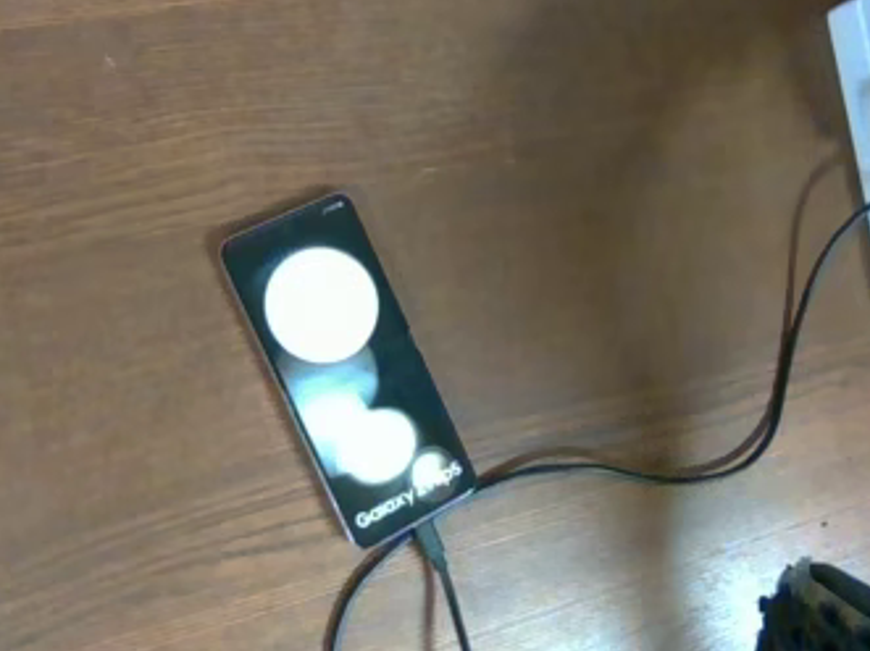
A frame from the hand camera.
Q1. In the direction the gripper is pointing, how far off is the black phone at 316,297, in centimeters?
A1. 30.3 centimeters ahead.

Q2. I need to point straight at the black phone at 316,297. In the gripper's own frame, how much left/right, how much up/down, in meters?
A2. Go 0.036 meters to the left and 0.109 meters down.

